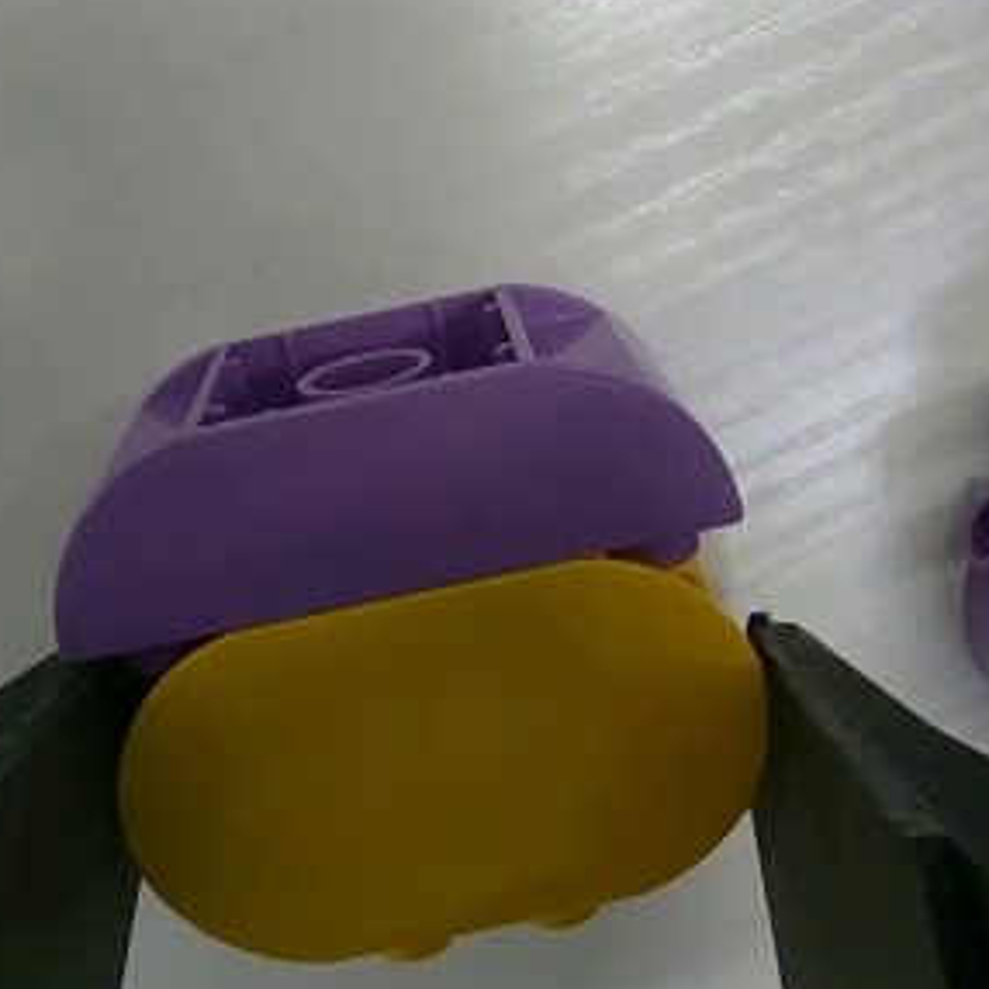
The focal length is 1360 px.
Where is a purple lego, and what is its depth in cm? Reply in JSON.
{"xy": [382, 461], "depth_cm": 11.6}
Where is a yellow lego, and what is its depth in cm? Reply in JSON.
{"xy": [433, 807], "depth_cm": 12.5}
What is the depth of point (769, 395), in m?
0.15
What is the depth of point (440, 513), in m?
0.12
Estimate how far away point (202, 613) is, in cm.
11.9
